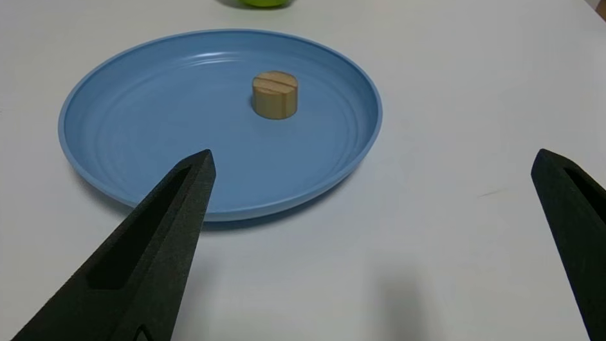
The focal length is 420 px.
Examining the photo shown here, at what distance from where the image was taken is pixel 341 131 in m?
0.287

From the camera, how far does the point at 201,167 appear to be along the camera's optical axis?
0.111 metres

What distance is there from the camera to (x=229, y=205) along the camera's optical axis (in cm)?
23.9

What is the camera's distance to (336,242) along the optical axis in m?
0.227

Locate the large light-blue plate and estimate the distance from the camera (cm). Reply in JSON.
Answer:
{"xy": [134, 139], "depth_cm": 27.8}

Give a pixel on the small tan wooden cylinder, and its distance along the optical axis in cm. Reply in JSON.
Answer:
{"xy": [274, 95], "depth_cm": 28.4}

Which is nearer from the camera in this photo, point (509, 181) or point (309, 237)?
point (309, 237)

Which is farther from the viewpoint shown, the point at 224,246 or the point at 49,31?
the point at 49,31

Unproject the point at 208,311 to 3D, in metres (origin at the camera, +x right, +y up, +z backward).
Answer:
(-0.043, -0.065, -0.196)

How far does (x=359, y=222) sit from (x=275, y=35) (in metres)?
0.184

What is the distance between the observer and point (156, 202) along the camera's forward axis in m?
0.097

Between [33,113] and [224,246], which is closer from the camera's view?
[224,246]

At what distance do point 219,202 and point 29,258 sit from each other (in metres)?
0.095

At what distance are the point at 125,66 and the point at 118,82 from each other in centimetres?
1.4

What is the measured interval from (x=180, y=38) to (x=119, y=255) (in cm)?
28.5

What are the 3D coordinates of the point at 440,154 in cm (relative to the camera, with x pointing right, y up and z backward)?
(9.6, 1.1, -28.3)

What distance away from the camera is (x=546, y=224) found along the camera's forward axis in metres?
0.238

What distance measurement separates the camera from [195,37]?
1.114 feet

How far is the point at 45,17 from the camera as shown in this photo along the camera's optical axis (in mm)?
418
